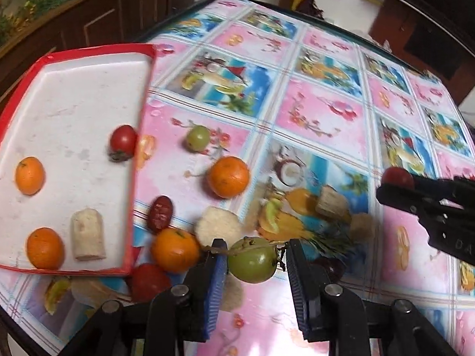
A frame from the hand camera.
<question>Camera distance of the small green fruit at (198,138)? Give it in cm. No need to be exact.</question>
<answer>Around 21 cm.</answer>
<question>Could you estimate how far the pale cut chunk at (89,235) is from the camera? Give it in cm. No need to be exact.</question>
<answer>That's 13 cm.</answer>
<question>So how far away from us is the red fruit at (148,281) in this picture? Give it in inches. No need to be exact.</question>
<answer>Depth: 5 in.</answer>
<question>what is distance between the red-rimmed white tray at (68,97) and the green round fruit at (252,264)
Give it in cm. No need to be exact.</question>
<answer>That's roughly 30 cm.</answer>
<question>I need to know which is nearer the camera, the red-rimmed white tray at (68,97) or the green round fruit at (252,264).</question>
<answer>The green round fruit is closer to the camera.</answer>
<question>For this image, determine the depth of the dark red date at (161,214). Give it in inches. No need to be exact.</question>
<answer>I'd say 7 in.</answer>
